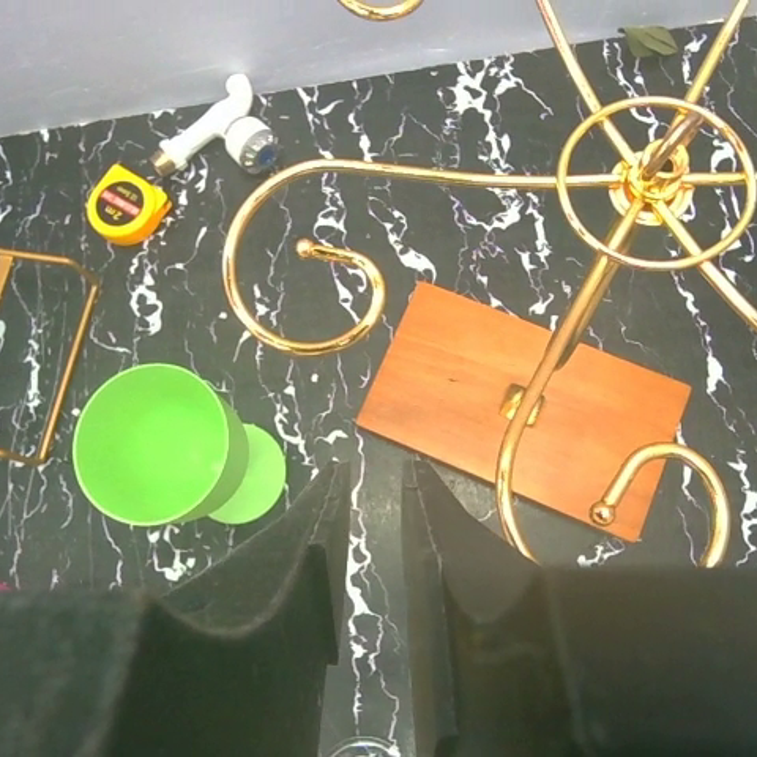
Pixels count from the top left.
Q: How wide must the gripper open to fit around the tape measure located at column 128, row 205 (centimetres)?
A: roughly 6.3 cm
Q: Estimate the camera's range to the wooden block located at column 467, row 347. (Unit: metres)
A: I'd estimate 0.503 m.
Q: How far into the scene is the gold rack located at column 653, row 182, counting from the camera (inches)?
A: 7.8 in.
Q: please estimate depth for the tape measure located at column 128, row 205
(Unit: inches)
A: Roughly 21.5 in.
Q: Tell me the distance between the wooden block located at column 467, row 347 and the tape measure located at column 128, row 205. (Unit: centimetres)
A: The distance is about 29.4 cm.
